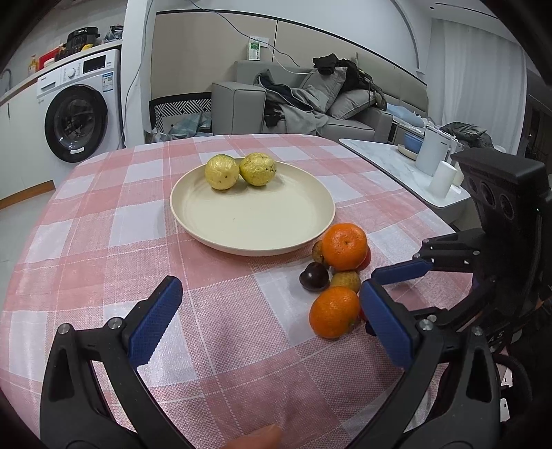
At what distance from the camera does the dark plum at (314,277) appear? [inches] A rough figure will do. 8 inches
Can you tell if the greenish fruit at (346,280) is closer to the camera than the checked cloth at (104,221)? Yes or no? yes
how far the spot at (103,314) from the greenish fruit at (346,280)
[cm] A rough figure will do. 24 centimetres
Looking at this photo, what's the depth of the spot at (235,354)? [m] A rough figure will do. 0.15 metres
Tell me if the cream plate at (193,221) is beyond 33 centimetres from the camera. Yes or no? no
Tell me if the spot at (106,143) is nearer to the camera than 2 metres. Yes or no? yes
